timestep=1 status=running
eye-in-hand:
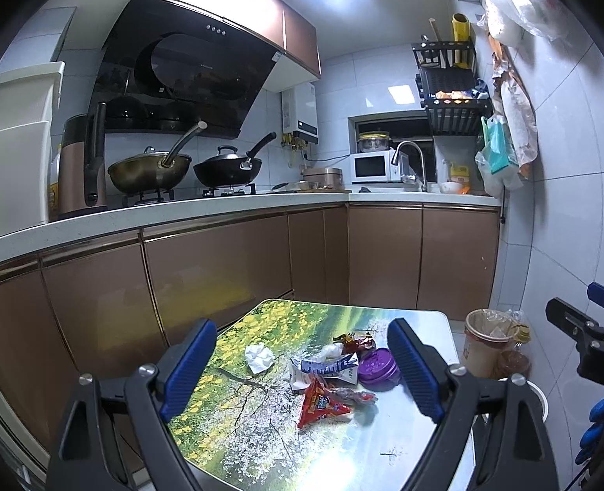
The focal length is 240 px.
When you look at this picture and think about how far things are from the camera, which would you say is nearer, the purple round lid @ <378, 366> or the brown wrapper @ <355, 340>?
purple round lid
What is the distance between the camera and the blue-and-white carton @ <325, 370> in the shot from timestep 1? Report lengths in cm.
37.7
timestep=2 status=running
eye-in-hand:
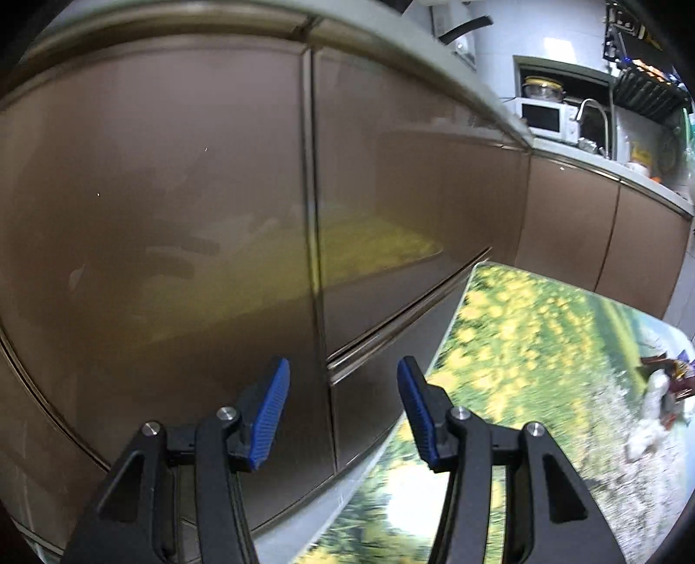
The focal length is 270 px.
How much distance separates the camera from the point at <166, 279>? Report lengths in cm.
14.0
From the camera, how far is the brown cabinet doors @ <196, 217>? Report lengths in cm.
14.1
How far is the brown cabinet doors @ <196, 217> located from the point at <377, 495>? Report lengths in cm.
20.3
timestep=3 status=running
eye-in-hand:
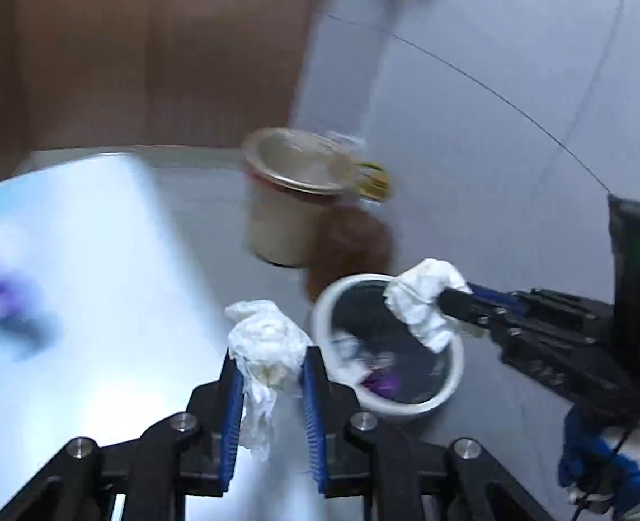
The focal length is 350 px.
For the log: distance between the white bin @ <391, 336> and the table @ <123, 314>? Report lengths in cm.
51.5
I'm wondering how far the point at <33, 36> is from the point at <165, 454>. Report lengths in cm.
111.6
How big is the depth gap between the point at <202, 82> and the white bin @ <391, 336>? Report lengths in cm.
23.2
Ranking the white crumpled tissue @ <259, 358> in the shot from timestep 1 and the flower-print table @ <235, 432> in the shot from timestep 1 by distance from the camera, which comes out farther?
white crumpled tissue
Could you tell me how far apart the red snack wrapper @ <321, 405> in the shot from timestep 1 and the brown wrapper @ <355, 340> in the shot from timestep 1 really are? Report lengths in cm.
17.0
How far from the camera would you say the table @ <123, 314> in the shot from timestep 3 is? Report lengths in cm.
19.1
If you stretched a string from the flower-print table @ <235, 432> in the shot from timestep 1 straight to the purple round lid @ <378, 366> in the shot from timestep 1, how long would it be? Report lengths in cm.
26.4
